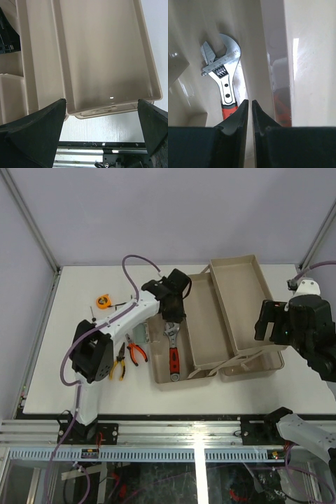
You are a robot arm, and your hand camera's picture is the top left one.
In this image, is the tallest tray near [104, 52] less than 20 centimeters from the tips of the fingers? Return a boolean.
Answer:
True
